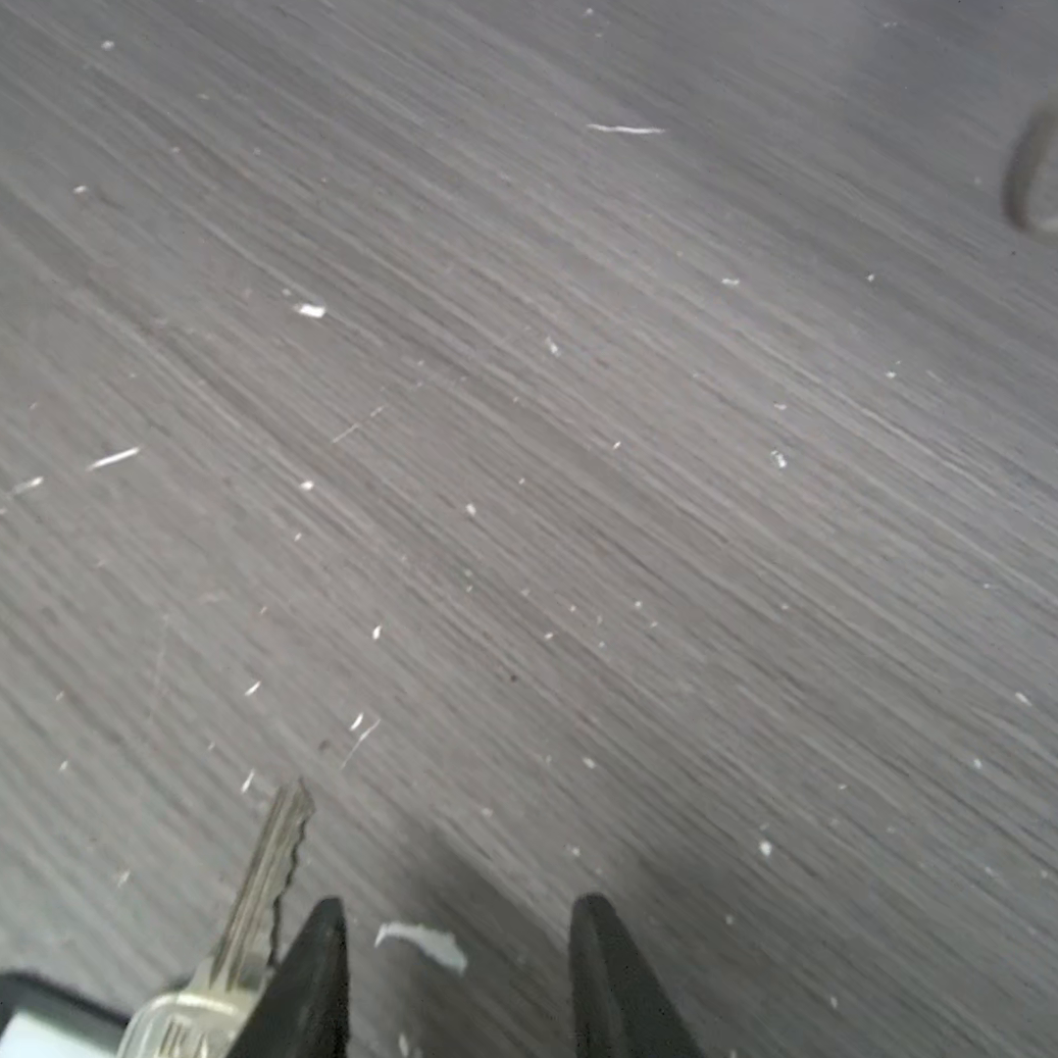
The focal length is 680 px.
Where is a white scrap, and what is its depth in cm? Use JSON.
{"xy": [419, 943], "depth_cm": 11.7}
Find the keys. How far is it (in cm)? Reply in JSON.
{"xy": [251, 907], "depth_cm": 11.7}
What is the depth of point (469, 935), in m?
0.12
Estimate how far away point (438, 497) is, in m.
0.15
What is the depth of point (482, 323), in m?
0.17
